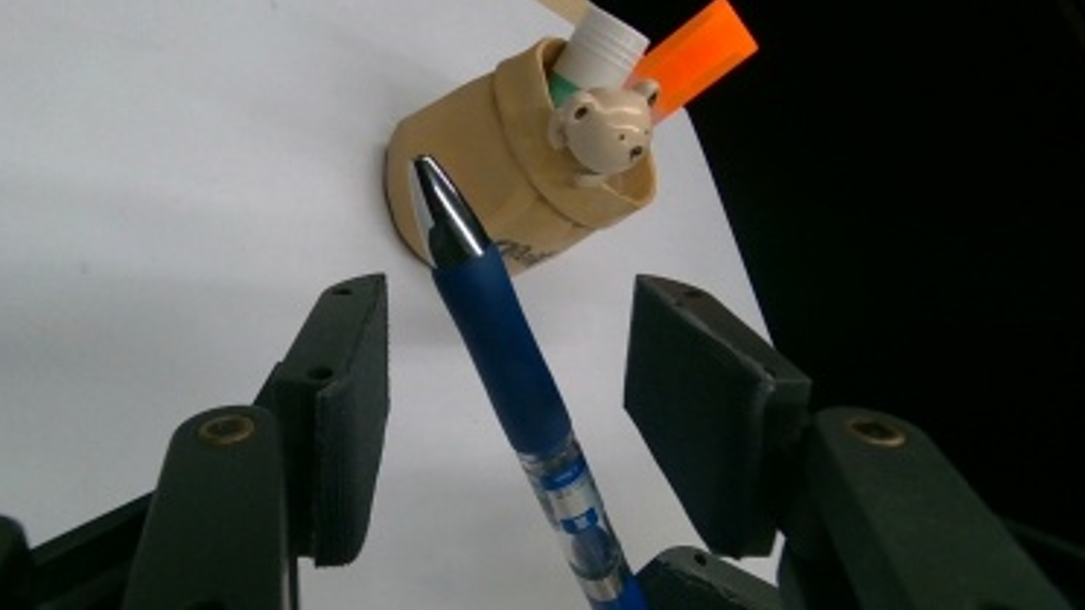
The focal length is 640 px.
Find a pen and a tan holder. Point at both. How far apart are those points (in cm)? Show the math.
Pen: pixel (506, 351), depth: about 10.9 cm
Tan holder: pixel (491, 147), depth: about 22.0 cm
Difference across the image: about 6.6 cm
Depth difference = 22.0 - 10.9 = 11.1 cm
Distance = sqrt(difference across the image^2 + depth difference^2) = sqrt(6.6^2 + 11.1^2) = 12.9 cm
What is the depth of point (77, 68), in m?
0.176
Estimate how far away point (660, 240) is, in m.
0.452
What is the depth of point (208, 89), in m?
0.207
